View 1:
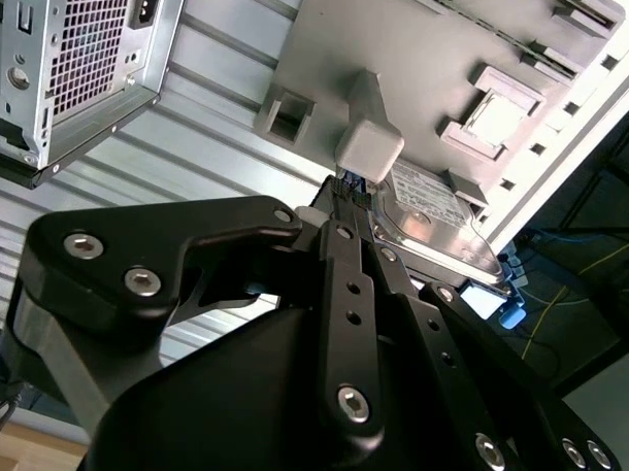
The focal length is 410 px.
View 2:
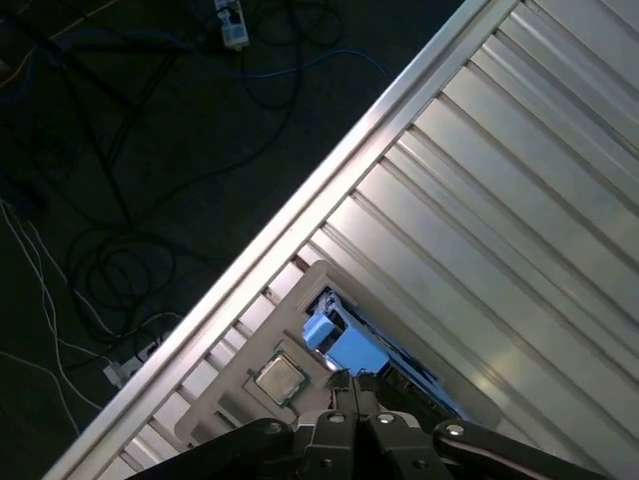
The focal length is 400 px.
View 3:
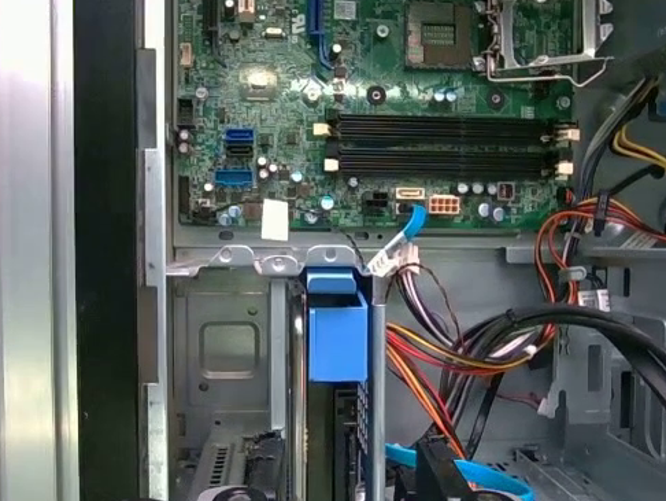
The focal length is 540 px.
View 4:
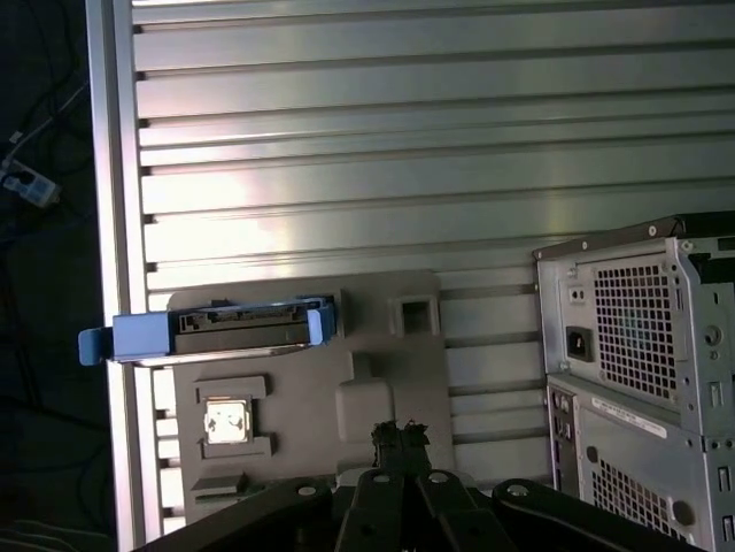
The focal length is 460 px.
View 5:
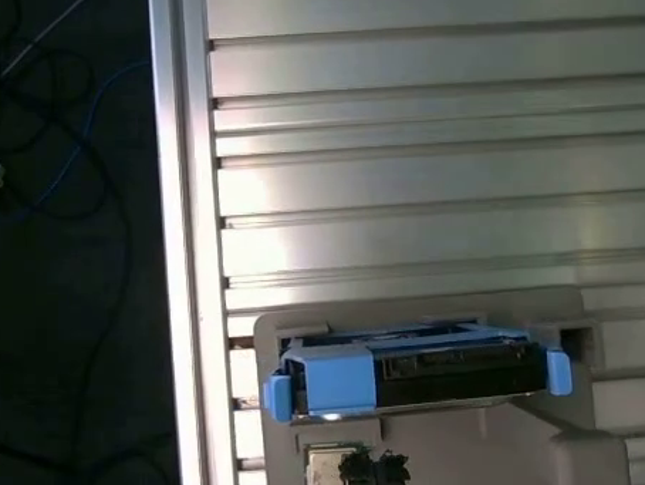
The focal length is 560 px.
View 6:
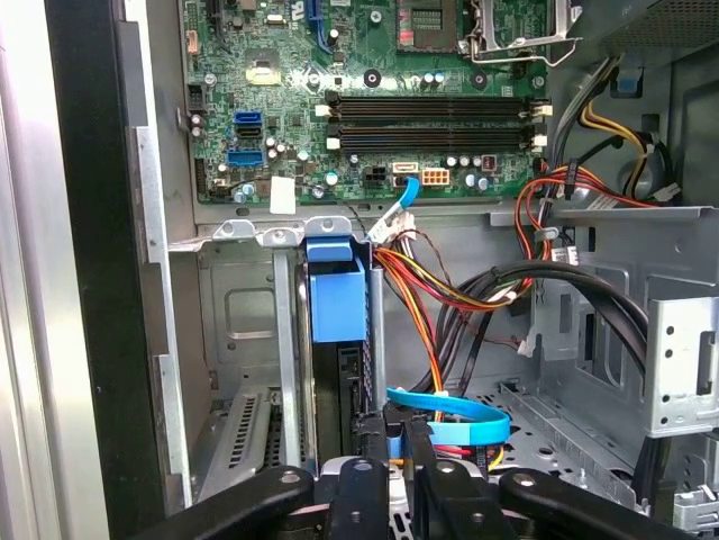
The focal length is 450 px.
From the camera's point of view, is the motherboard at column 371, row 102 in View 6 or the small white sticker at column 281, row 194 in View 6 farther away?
When the small white sticker at column 281, row 194 in View 6 and the motherboard at column 371, row 102 in View 6 are compared by camera distance, the farther is the motherboard.

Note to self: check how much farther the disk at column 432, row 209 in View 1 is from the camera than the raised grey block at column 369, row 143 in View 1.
Along the viewing axis, the disk at column 432, row 209 in View 1 lies beyond the raised grey block at column 369, row 143 in View 1 by 0.075 m.

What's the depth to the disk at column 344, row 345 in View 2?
The disk at column 344, row 345 in View 2 appears at a camera distance of 0.199 m.

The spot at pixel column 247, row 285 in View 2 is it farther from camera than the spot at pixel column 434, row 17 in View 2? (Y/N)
N

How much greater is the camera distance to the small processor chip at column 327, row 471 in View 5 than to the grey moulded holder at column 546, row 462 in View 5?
The small processor chip at column 327, row 471 in View 5 is more remote from the camera than the grey moulded holder at column 546, row 462 in View 5 by 0.099 m.

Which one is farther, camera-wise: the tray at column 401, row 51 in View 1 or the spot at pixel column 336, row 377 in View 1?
Of the tray at column 401, row 51 in View 1 and the spot at pixel column 336, row 377 in View 1, the camera is farther from the tray at column 401, row 51 in View 1.

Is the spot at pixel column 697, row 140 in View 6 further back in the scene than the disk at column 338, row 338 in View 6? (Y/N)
Y

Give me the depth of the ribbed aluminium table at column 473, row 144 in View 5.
The range from the camera to the ribbed aluminium table at column 473, row 144 in View 5 is 0.379 m.

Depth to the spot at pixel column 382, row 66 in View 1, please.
From the lens, the spot at pixel column 382, row 66 in View 1 is about 0.319 m away.

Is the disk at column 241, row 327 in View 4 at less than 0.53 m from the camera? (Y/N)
Y

